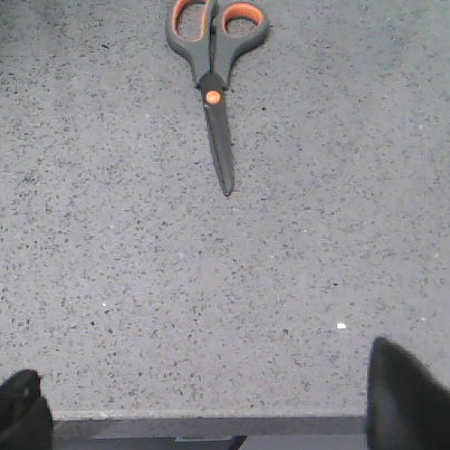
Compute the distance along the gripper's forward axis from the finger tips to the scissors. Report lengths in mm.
335 millimetres forward.
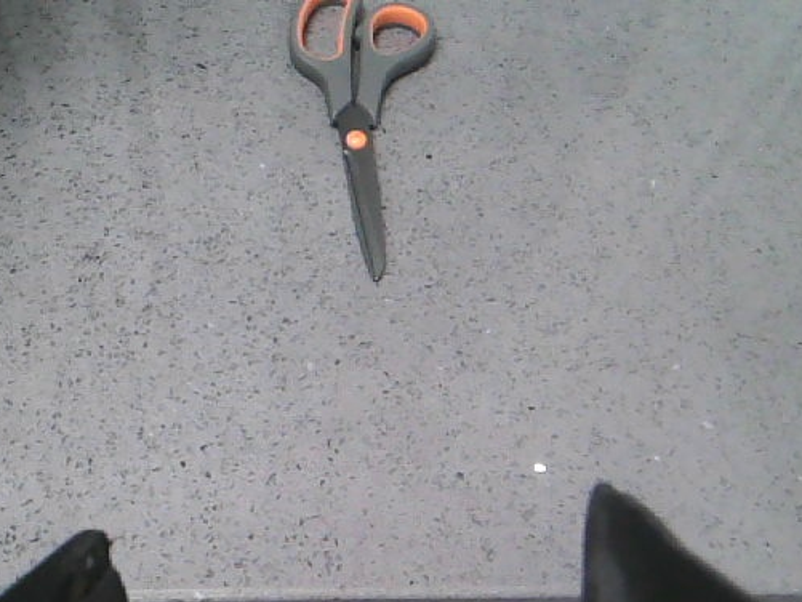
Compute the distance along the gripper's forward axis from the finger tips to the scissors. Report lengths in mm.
336 millimetres forward.
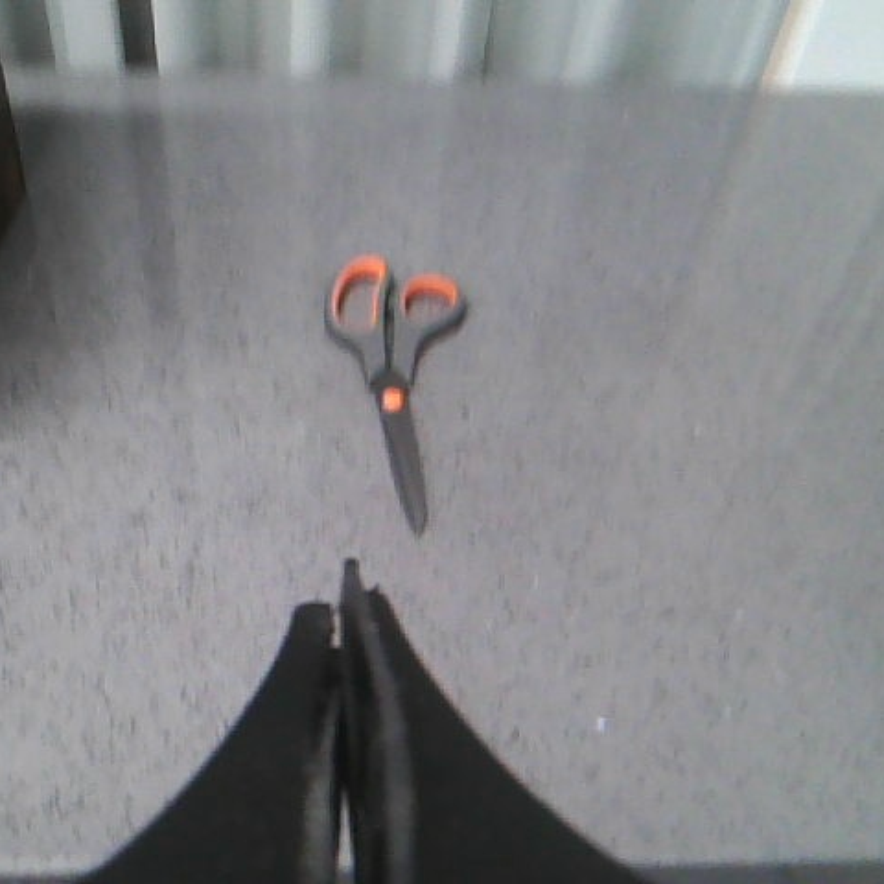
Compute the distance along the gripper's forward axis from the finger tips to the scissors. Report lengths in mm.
368 millimetres forward.
